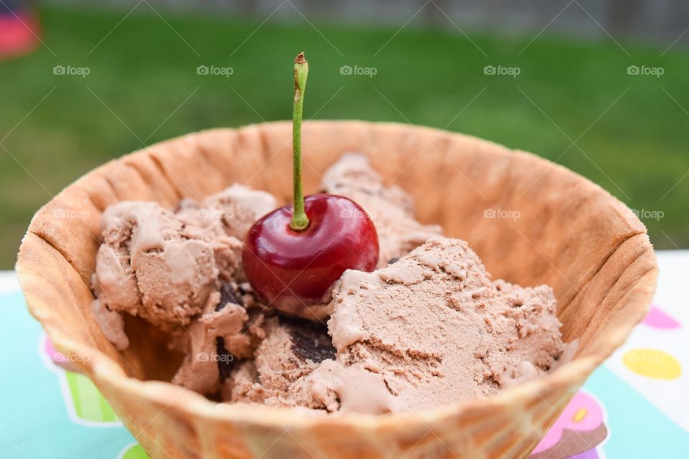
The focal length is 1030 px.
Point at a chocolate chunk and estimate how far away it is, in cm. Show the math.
Position in the image: (309, 339)
Edge pixels: (280, 317), (334, 359)
Size in pixels = √((334 − 280)² + (359 − 317)²) = 68 px
Physical size ≈ 1.2 cm
Depth = focal length × physical size / size in pixels = 1030 × 1.2 / 68 = 18.2 cm
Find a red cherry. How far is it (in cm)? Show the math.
Position in the image: (308, 252)
Edge pixels: (249, 280), (369, 220)
Size in pixels = √((369 − 249)² + (280 − 220)²) = 134 px
Physical size ≈ 2.4 cm
Depth = focal length × physical size / size in pixels = 1030 × 2.4 / 134 = 18.4 cm
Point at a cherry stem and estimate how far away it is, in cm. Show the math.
Position in the image: (296, 143)
Edge pixels: (298, 230), (301, 52)
Size in pixels = √((301 − 298)² + (230 − 52)²) = 178 px
Physical size ≈ 3.2 cm
Depth = focal length × physical size / size in pixels = 1030 × 3.2 / 178 = 18.5 cm
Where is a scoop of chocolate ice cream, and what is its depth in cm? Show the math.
Position in the image: (430, 335)
Edge pixels: (295, 389), (553, 309)
Size in pixels = √((553 − 295)² + (389 − 309)²) = 270 px
Physical size ≈ 4.6 cm
Depth = focal length × physical size / size in pixels = 1030 × 4.6 / 270 = 17.5 cm
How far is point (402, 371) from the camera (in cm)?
16.9
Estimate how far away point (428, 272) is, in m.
0.182
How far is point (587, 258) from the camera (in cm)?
19.8
